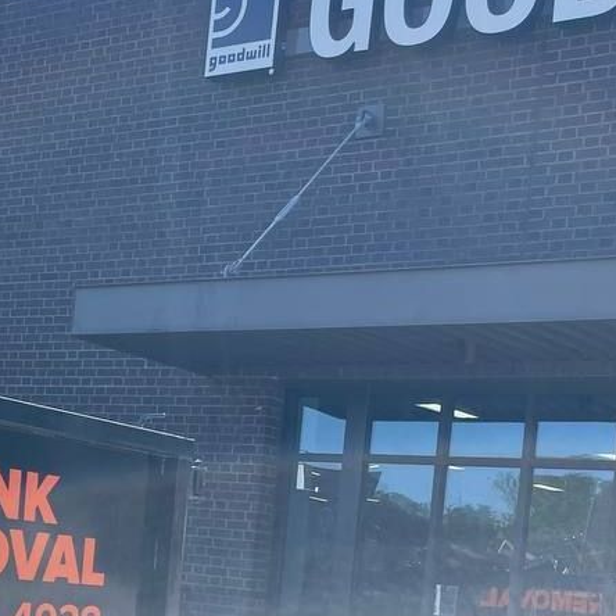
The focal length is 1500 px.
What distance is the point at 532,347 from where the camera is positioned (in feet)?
33.0

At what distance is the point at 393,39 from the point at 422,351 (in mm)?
2466

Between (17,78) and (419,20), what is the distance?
4.12 meters

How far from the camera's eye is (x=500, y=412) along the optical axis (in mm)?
11015

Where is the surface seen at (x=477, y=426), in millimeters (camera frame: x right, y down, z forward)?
(1251, 876, 11113)

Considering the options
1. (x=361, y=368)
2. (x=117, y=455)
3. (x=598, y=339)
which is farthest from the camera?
(x=361, y=368)

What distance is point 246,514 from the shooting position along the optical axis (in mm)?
11907

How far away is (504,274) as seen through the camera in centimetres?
908

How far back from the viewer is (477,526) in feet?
36.1

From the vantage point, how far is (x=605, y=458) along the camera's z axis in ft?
34.4

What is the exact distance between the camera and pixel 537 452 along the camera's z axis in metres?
10.8

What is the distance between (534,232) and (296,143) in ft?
7.28

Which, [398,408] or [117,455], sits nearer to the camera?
[117,455]

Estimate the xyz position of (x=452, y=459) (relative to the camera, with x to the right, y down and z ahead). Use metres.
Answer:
(1.07, 1.13, 11.17)

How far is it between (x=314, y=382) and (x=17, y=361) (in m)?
2.96

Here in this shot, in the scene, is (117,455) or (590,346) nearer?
(117,455)

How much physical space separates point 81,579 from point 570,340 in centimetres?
567

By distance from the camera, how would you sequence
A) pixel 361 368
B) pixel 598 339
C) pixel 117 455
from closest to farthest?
pixel 117 455
pixel 598 339
pixel 361 368

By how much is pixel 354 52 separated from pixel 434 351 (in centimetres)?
256

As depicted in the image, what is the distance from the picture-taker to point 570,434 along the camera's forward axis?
10.7m

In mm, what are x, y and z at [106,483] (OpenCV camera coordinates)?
(-631, 549, 4662)

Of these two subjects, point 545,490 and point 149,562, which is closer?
point 149,562

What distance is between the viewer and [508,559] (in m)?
10.8
